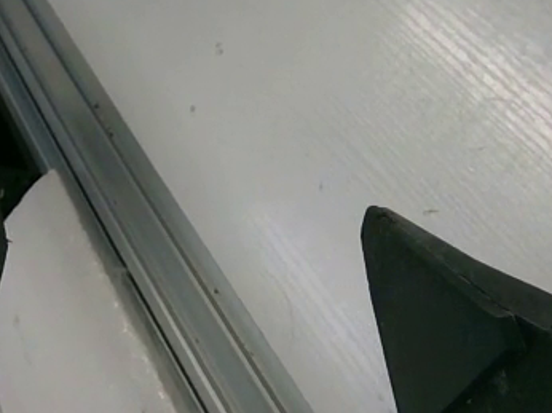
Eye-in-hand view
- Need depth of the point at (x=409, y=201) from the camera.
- The camera is 30.5 cm from the point at (x=409, y=201).
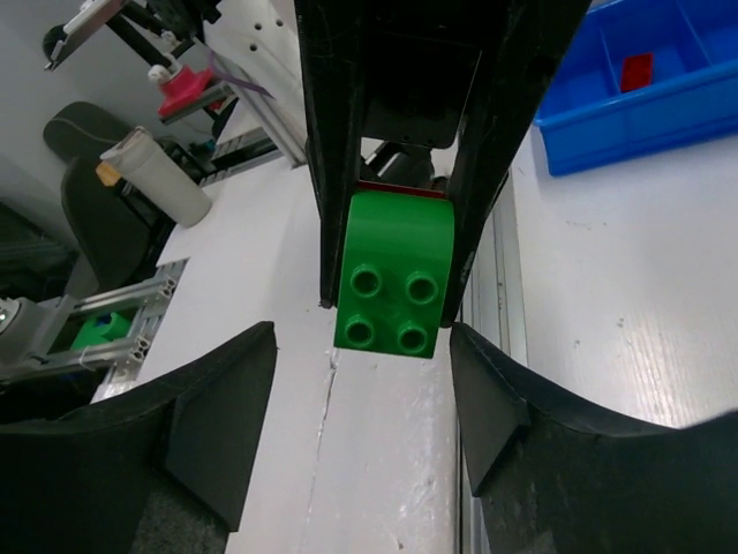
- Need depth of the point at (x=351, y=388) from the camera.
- The camera is 48.8 cm from the point at (x=351, y=388).
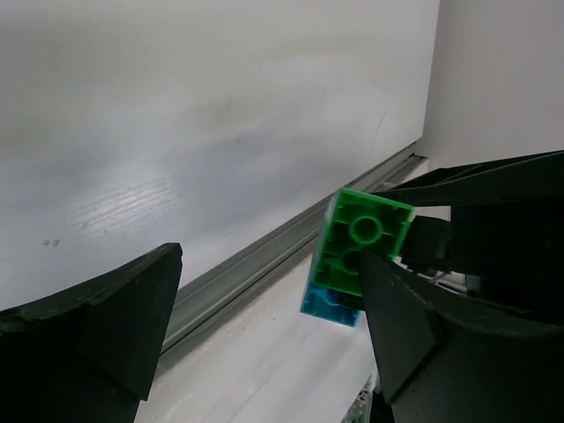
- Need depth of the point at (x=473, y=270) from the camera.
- The camera is 18.7 cm from the point at (x=473, y=270).
